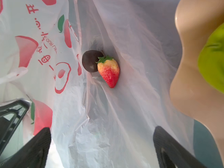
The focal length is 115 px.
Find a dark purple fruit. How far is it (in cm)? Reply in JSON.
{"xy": [90, 61], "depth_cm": 29.4}
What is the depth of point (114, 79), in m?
0.278
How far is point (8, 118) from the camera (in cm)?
14.2
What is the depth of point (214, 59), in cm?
9.8
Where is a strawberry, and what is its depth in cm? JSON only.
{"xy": [109, 71], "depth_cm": 26.9}
